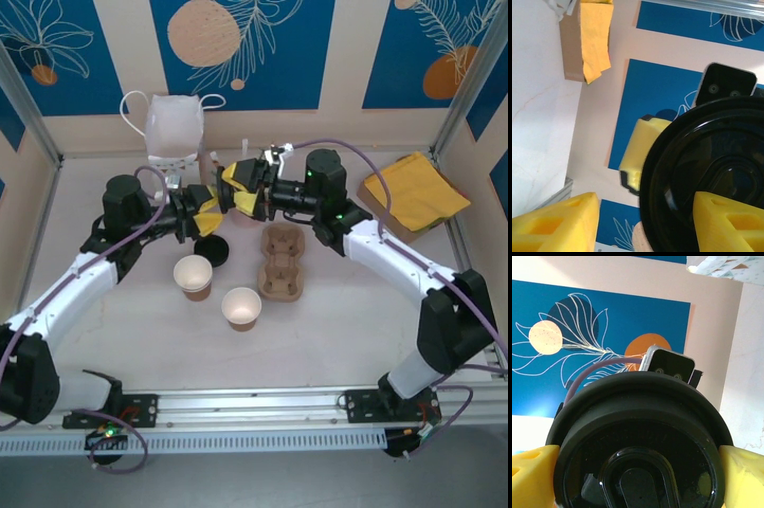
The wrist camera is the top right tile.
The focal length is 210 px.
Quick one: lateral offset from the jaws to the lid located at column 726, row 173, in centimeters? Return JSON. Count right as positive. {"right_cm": 4.0}
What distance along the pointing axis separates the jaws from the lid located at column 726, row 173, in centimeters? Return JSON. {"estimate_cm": 1.2}
